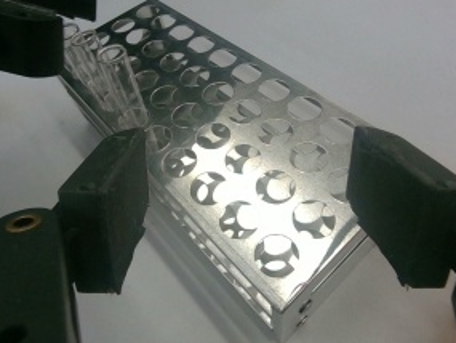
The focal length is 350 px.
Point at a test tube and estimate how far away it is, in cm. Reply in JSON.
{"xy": [124, 103], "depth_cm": 21.5}
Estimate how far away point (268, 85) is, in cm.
20.7
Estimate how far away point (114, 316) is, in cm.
21.0
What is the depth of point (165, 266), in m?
0.225
